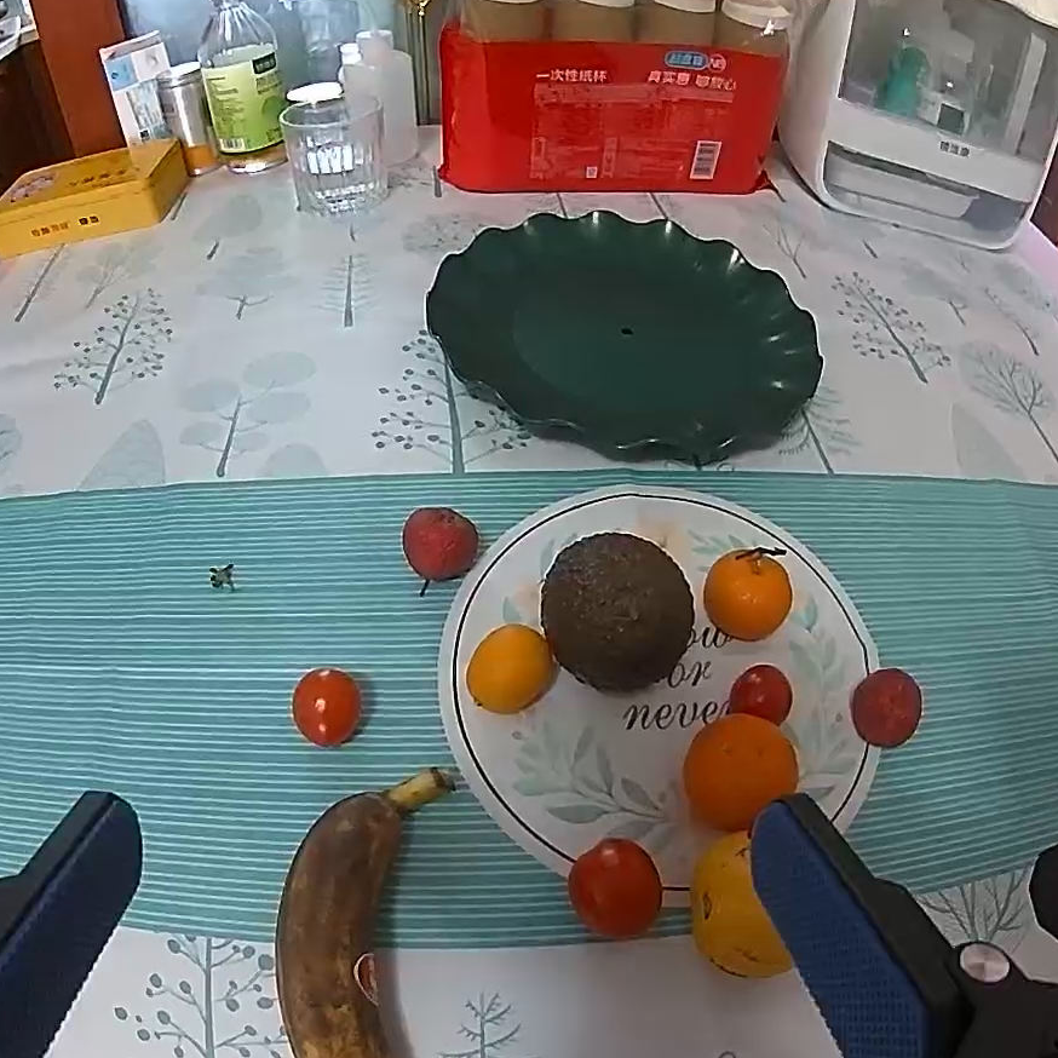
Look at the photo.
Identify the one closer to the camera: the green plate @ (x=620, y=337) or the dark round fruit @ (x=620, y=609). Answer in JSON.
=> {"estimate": "dark round fruit"}
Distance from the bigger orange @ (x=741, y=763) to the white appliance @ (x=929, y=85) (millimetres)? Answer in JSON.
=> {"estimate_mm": 615}
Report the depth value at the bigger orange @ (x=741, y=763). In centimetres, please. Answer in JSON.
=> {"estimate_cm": 25}
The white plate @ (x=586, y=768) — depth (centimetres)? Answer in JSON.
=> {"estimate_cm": 29}
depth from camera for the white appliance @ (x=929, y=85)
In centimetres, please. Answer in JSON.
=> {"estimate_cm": 42}
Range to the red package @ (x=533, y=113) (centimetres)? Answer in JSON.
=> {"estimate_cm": 48}
